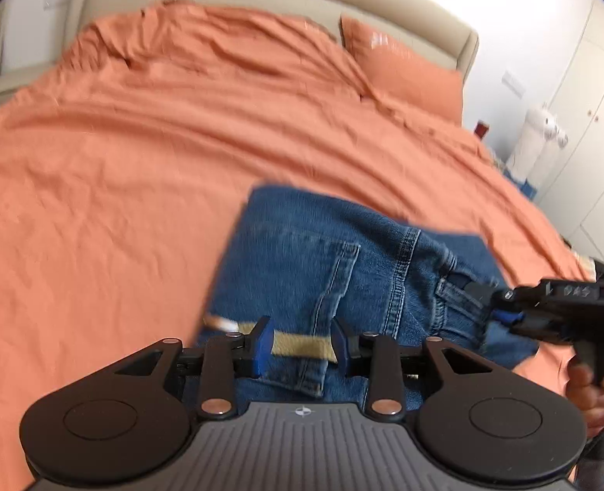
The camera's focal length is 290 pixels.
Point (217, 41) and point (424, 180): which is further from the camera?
The farther one is point (217, 41).
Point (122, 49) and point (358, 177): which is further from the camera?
The farther one is point (122, 49).
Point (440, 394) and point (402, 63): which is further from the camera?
The farther one is point (402, 63).
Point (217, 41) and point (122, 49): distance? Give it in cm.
Around 28.5 centimeters, point to point.
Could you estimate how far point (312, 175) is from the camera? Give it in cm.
Its depth is about 41.7 centimeters.
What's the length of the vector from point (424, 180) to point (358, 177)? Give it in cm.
They're about 19.6 centimeters apart.
